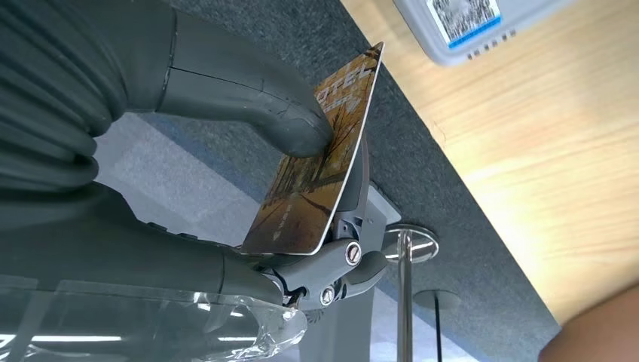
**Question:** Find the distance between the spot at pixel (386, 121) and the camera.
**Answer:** 113.3 cm

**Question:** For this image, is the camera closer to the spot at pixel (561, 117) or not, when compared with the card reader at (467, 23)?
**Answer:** no

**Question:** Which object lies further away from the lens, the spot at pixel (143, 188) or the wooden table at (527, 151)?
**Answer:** the spot at pixel (143, 188)

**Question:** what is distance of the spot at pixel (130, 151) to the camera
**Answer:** 149.0 cm

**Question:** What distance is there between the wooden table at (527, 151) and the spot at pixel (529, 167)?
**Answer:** 1.6 cm

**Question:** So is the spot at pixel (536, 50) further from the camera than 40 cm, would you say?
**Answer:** no

